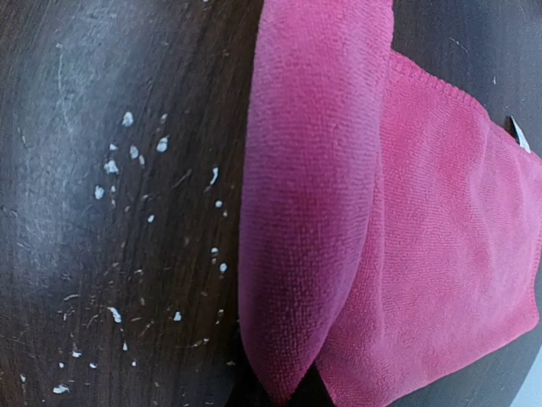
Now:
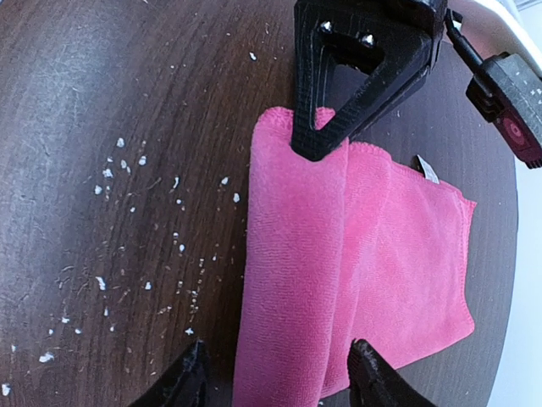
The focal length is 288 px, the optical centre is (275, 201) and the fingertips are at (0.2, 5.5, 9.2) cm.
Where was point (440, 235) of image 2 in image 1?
[527, 216]
